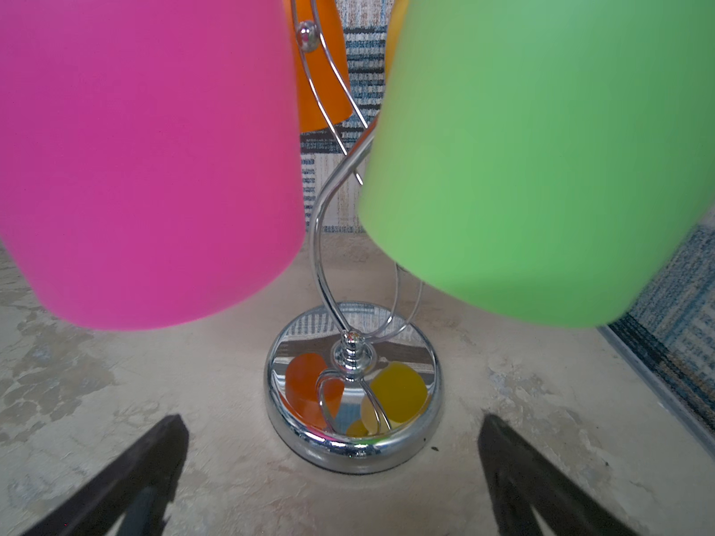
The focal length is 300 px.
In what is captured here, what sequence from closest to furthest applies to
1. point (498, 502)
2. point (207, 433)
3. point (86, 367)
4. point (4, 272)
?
point (498, 502), point (207, 433), point (86, 367), point (4, 272)

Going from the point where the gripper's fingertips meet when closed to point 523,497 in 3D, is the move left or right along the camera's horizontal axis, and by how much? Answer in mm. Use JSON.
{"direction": "right", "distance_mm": 50}

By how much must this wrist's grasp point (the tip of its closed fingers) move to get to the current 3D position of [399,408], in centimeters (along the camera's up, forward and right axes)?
(-4.4, 12.6, 3.7)

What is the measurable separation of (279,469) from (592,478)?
207 mm

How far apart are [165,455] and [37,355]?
0.305 m

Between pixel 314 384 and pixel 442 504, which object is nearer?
pixel 442 504

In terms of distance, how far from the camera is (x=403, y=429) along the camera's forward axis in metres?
0.209

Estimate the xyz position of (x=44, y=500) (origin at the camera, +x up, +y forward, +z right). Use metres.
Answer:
(-0.137, 0.174, -0.198)

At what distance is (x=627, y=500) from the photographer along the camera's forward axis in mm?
206

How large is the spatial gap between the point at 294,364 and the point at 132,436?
0.415 ft

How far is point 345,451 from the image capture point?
0.199m

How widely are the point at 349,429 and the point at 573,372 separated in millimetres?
208

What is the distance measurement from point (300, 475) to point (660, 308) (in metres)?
0.382

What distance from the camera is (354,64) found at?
399 millimetres

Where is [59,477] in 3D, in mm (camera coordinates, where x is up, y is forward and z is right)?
(-130, 185, -199)

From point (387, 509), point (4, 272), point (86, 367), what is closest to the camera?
point (387, 509)

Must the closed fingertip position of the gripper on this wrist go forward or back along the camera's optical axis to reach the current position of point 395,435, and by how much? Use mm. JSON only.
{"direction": "forward", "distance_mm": 111}

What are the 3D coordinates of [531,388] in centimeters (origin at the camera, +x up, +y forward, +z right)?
(-9.4, 26.6, 14.3)

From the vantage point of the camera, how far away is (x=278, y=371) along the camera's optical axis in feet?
0.785

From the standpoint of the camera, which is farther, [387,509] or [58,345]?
[58,345]

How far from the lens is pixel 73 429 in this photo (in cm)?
21.0

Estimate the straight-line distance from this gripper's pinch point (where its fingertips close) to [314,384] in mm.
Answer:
143

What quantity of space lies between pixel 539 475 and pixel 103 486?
99 mm

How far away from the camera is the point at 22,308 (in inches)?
12.08

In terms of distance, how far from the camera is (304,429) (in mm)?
207

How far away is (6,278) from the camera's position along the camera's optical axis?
348 millimetres
